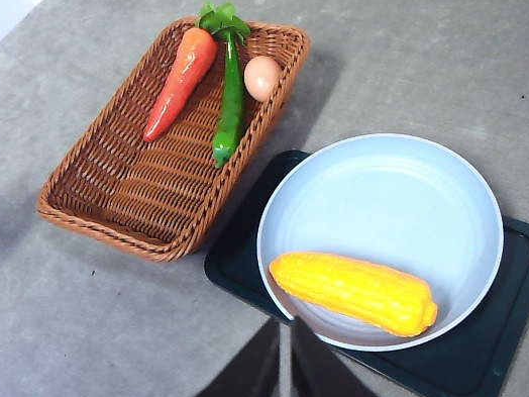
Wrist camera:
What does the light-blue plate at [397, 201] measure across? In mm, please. 194 millimetres.
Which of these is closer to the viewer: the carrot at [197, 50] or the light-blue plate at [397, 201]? The light-blue plate.
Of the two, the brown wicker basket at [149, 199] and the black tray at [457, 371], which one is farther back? The brown wicker basket.
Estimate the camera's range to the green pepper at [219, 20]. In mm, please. 502 millimetres.
